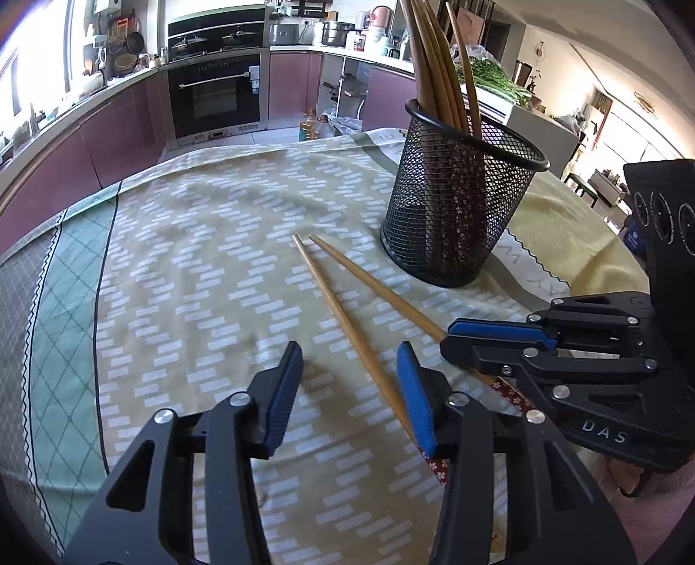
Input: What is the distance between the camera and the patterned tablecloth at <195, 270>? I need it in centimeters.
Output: Its depth is about 15.0cm.
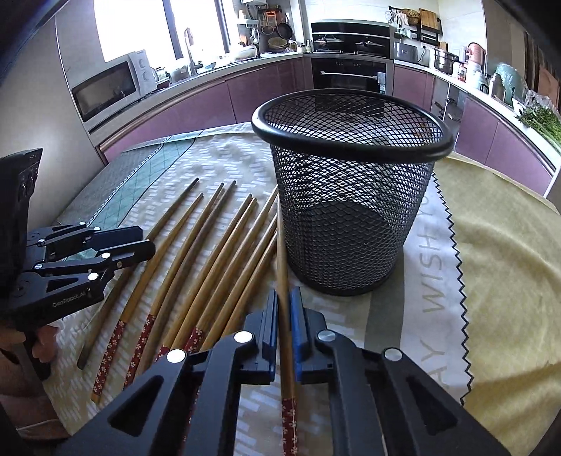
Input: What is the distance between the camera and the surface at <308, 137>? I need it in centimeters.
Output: Its depth is about 5.9cm.
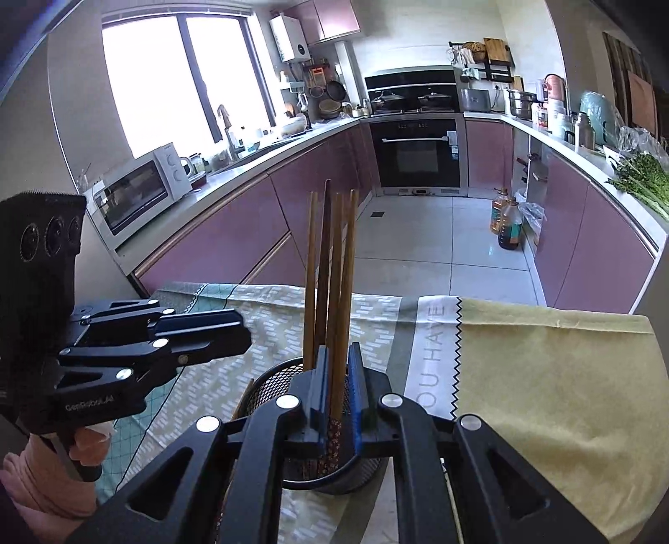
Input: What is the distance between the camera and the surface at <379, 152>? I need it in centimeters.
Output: Its depth is about 205.5cm.
